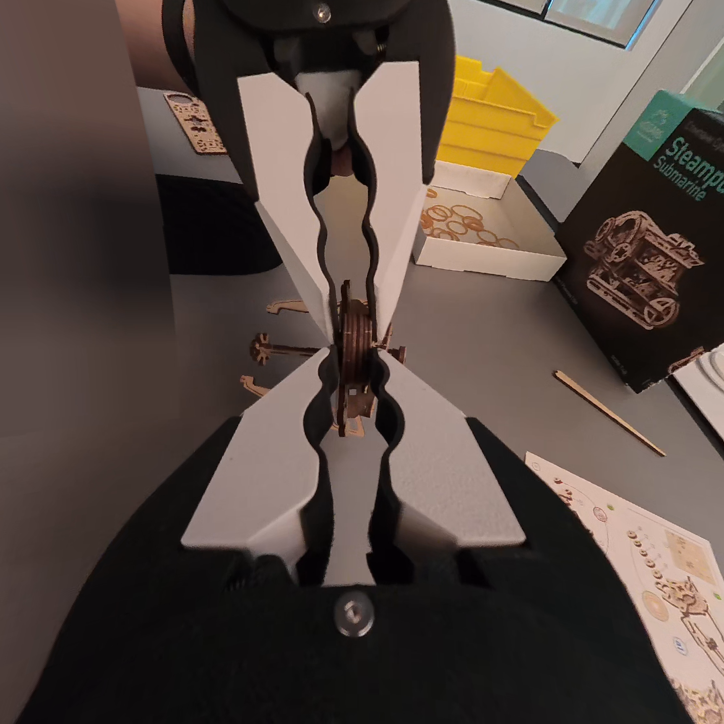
Query: Looking at this photo, what's the depth of the yellow bin @ [493, 119]? No need to be exact. Don't use digits.
Result: Forty-three centimetres
Query: Is pixel [235, 524] or is the wooden stick @ [606, 411] the farther one from the camera?
Result: The wooden stick @ [606, 411]
Query: distance from camera to the punched wooden sheet @ [196, 123]? No need to be exact. Don't use digits.
Result: Forty-four centimetres
Query: I want to know how far the black model box @ [671, 254] is from the wooden stick @ [606, 411]. No need to be exact. Don't use digits.
Result: Fourteen centimetres
Query: Please tell me the depth of the gear-ended shaft @ [270, 350] as seen from the camera. No need to be exact. Don't use digits.
Result: Seventeen centimetres
